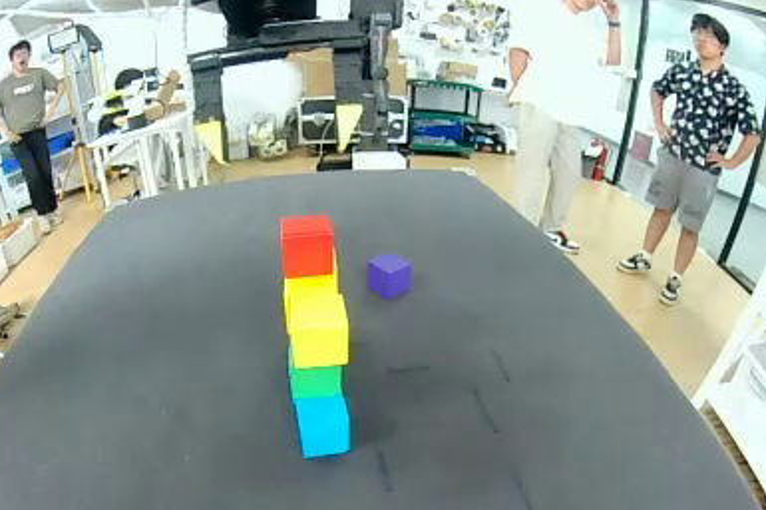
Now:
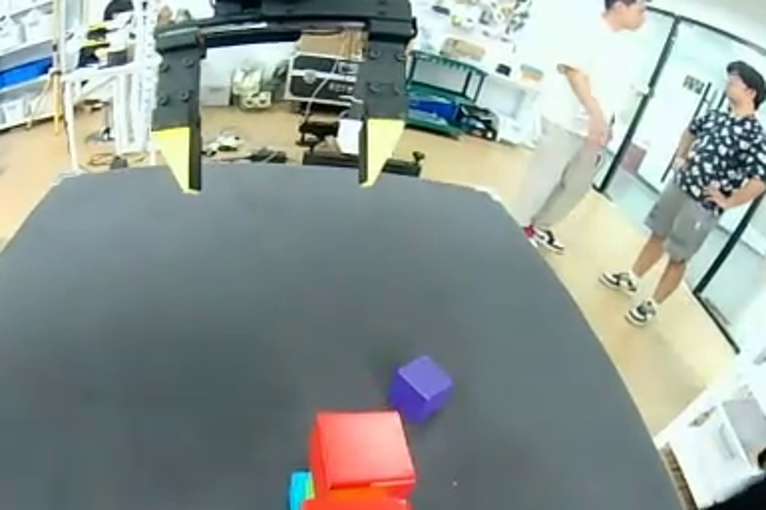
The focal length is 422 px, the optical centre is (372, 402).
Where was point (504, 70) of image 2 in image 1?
[499, 83]
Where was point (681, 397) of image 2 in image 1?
[711, 354]
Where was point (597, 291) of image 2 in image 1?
[617, 279]
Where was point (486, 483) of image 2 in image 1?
[449, 330]
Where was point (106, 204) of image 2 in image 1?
[155, 217]
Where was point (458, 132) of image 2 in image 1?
[468, 151]
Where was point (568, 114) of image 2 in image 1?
[553, 108]
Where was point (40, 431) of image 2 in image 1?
[115, 338]
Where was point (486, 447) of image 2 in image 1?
[449, 310]
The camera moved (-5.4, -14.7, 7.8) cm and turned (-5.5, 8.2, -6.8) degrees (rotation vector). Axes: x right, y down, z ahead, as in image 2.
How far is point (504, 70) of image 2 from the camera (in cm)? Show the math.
Match in image 1: (499, 83)
Lens distortion: too large to triangulate
Depth by eye ≈ 302.8 cm
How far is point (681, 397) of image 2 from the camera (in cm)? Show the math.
Match in image 1: (711, 354)
Lens distortion: too large to triangulate
Depth by eye ≈ 161.5 cm
